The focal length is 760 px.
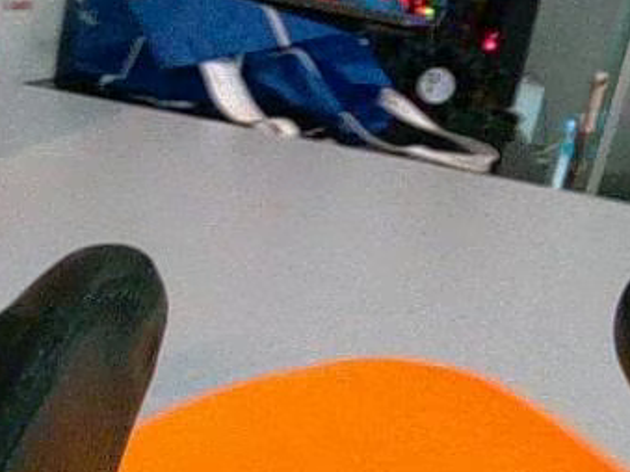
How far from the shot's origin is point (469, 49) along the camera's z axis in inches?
40.61

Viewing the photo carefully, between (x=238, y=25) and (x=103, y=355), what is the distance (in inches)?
32.72

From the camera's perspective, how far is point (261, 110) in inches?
34.38

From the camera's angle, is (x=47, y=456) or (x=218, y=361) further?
(x=218, y=361)

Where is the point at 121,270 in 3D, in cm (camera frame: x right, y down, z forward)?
(-2.2, 0.4, 8.9)

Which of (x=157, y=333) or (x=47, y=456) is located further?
(x=157, y=333)

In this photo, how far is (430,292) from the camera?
442 mm

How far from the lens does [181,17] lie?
85.5 centimetres

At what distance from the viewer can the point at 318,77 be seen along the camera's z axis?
2.952ft

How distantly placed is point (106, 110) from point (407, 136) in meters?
0.35

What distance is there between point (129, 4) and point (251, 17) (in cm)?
13.8

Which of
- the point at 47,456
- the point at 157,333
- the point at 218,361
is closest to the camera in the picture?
the point at 47,456

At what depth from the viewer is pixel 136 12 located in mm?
852

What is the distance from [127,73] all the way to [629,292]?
85.0 cm

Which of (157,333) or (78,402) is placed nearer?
(78,402)

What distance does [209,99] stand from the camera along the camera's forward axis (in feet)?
2.81

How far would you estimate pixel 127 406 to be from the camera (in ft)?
0.29

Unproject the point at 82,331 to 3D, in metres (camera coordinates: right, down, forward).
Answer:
(-0.023, 0.009, 0.075)

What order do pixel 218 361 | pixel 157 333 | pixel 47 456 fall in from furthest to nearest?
pixel 218 361
pixel 157 333
pixel 47 456

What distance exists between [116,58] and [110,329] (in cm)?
85.9

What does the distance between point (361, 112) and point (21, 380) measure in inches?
34.34

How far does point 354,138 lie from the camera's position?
87.5 centimetres

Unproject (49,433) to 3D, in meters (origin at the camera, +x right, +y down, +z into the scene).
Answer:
(-0.023, 0.017, 0.066)
